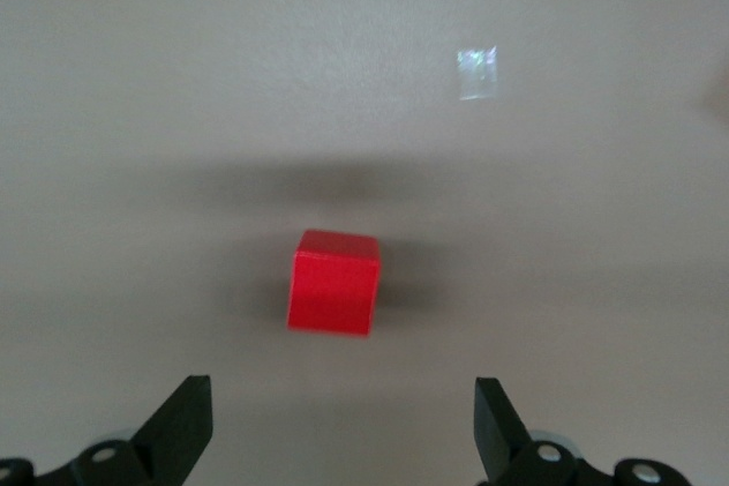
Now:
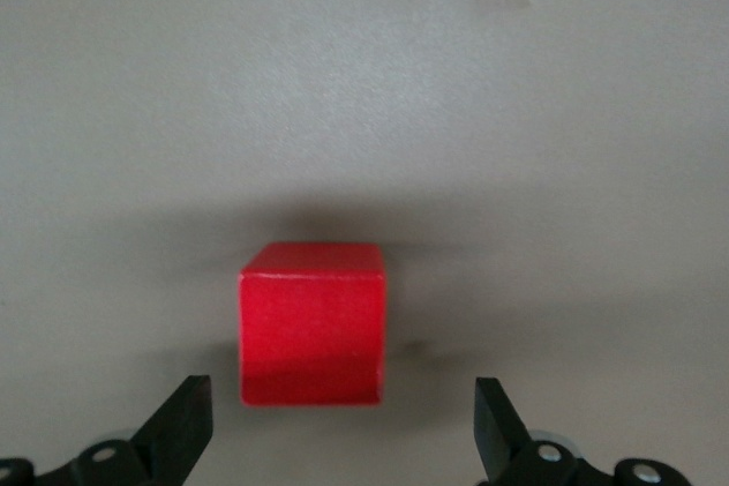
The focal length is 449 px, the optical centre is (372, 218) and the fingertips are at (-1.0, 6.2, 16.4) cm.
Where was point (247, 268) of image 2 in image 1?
[298, 248]
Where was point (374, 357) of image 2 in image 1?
[368, 310]
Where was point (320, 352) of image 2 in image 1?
[337, 303]
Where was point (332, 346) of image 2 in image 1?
[344, 300]
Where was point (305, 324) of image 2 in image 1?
[330, 286]
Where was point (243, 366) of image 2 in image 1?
[291, 307]
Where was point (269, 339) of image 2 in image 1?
[308, 294]
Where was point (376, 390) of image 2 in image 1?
[367, 329]
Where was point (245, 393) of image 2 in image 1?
[289, 322]
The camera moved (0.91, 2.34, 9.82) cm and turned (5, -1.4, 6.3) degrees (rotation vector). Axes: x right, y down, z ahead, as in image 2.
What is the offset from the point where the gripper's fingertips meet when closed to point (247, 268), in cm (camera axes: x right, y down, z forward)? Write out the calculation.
Same point in image 1: (298, 248)
Lens distortion: small
Without the rotation = (298, 248) rotated by (-5, 1.4, -6.3) degrees = (314, 295)
Parallax in x = 314 − 247 = 67 px
Pixels from centre = 314 − 372 = -58 px
Depth = (focal length × move right − pixels from centre × move ahead) ÷ parallax = (449 × 0.91 − (-58) × 9.82) ÷ 67 = (408.59 − (-569.56)) ÷ 67 = 978.15 ÷ 67 = 14.6 cm
Right of the camera = (x − centre x) × depth ÷ focal length = (247 − 372) × 14.6 ÷ 449 = -4.1 cm
Down from the camera = (y − centre y) × depth ÷ focal length = (268 − 218) × 14.6 ÷ 449 = 1.6 cm
Offset = (right, down, depth) − fingertips = (-4.1, 1.6, 14.6) − (-1.0, 6.2, 16.4) = (-3.1, -4.6, -1.8) cm
Between the fingers? no
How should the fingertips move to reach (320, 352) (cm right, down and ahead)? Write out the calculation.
Same point in image 1: (337, 303)
Lens distortion: small
Without the rotation = (337, 303) rotated by (-5, 1.4, -6.3) degrees = (359, 347)
Parallax in x = 359 − 320 = 39 px
Pixels from centre = 359 − 372 = -13 px
Depth = (focal length × move right − pixels from centre × move ahead) ÷ parallax = (449 × 0.91 − (-13) × 9.82) ÷ 39 = (408.59 − (-127.66)) ÷ 39 = 536.25 ÷ 39 = 13.8 cm
Right of the camera = (x − centre x) × depth ÷ focal length = (320 − 372) × 13.8 ÷ 449 = -1.6 cm
Down from the camera = (y − centre y) × depth ÷ focal length = (352 − 218) × 13.8 ÷ 449 = 4.1 cm
Offset = (right, down, depth) − fingertips = (-1.6, 4.1, 13.8) − (-1.0, 6.2, 16.4) = (-0.6, -2.1, -2.6) cm
Between the fingers? no
